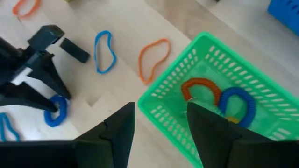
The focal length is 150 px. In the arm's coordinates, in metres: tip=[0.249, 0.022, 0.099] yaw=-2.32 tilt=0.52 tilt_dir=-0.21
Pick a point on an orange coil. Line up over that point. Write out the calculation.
Orange coil: pixel (201, 89)
Where the gripper would land: (178, 103)
Offset right in the image ≈ 0.030 m
Offset up in the image ≈ 0.017 m
Image right, in the arm's axes = (cos(yaw), sin(yaw)) = (cos(-2.32), sin(-2.32)) = (-0.681, -0.732)
Image up, in the arm's axes = (-sin(yaw), cos(yaw)) = (0.732, -0.681)
Move = offset right * image right + offset up * image up = 0.030 * (-0.681, -0.732) + 0.017 * (0.732, -0.681) = (-0.008, -0.034) m
Goal = tip + move = (0.249, 0.022) + (-0.008, -0.034) = (0.241, -0.012) m
Distance to move = sqrt((-0.008)^2 + (-0.034)^2) = 0.035 m
Lined up before the move (within 0.02 m)? 0.035 >= 0.02, so no
